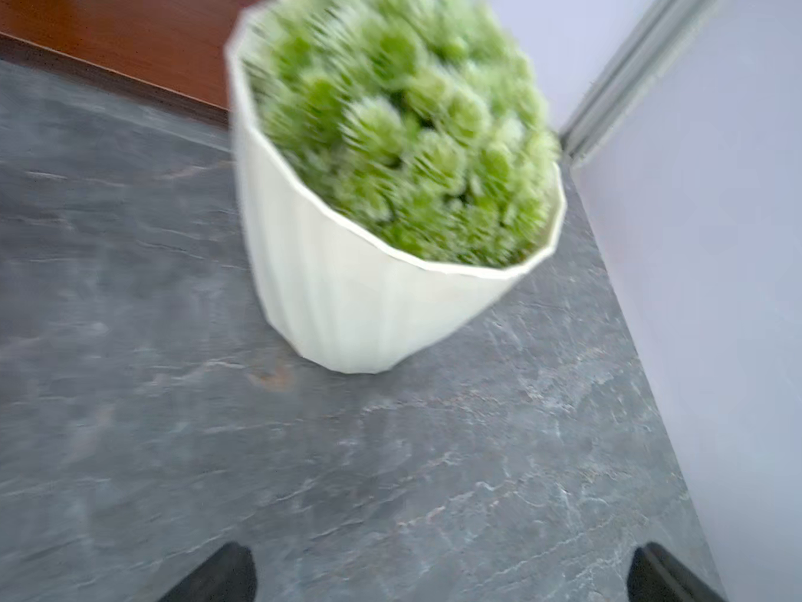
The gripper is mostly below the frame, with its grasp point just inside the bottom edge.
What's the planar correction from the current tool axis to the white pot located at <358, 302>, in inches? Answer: 1.2 inches to the left, 1.4 inches up
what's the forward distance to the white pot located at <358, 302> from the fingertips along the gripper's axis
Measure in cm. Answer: ~7.7 centimetres
